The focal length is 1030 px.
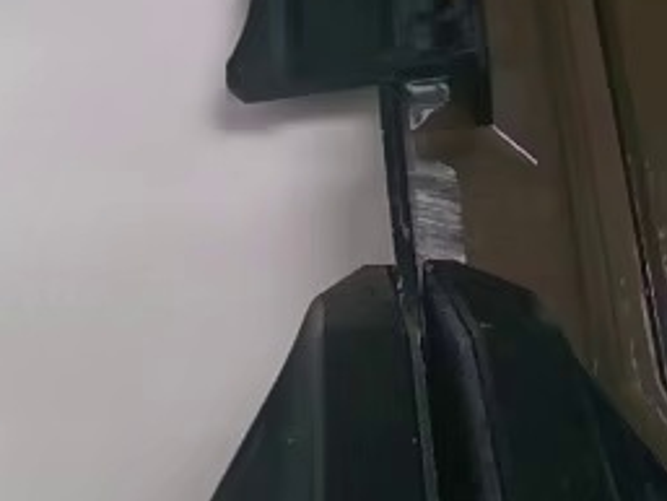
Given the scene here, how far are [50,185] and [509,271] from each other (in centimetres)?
5.8

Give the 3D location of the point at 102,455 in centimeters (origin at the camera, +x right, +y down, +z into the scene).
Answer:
(-2.5, 2.2, 11.0)

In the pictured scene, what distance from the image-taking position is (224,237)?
117mm

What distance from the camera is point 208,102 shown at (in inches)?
4.94

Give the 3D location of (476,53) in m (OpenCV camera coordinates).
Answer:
(0.015, -0.021, 0.109)

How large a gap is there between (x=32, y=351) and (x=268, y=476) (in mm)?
59

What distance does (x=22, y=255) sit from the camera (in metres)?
0.12

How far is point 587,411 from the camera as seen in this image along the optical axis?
0.07 meters

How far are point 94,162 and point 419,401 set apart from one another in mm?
68

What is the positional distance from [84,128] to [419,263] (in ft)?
0.16

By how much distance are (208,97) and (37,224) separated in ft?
0.09

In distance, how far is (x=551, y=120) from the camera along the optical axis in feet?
0.37

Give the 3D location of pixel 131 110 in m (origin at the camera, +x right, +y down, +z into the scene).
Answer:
(-0.026, -0.018, 0.128)

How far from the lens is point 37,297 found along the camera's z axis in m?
0.12

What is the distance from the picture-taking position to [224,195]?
0.12 m

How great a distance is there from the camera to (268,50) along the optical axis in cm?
12.1

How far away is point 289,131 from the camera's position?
0.12 meters

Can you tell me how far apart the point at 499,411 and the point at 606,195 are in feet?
0.15
